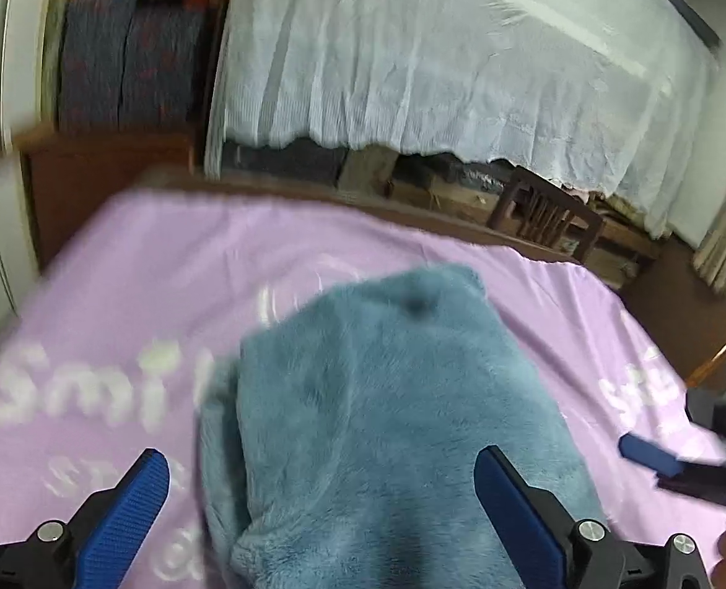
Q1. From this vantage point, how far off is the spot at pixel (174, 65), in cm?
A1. 95.0 cm.

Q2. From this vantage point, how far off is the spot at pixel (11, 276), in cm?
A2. 89.3 cm.

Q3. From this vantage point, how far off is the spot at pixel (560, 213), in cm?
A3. 101.2 cm.

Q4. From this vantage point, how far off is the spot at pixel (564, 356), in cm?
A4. 41.4 cm.

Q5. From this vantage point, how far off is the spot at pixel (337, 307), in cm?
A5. 20.8 cm.

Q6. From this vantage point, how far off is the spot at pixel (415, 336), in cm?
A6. 19.9 cm.

